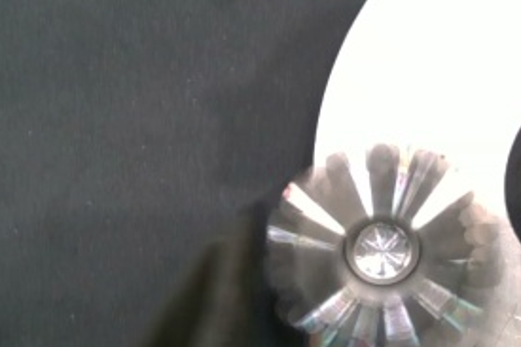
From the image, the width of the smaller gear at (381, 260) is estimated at 50 mm.
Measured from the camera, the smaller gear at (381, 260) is 125 mm away.
